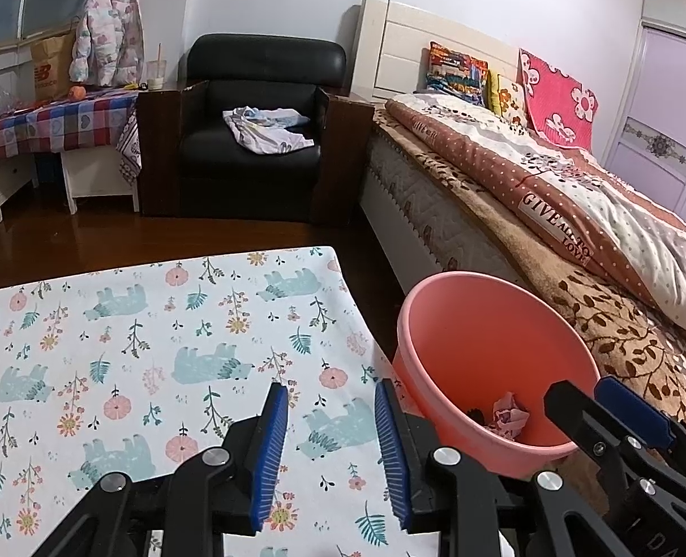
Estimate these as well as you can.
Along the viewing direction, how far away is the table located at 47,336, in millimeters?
Approximately 230 millimeters

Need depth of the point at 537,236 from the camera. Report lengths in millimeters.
Approximately 581 millimeters

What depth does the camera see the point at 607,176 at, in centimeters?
Approximately 143.8 centimeters

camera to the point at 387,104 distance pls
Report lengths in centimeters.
Approximately 139.5 centimeters

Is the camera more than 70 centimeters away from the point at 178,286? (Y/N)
N

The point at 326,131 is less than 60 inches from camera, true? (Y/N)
Y

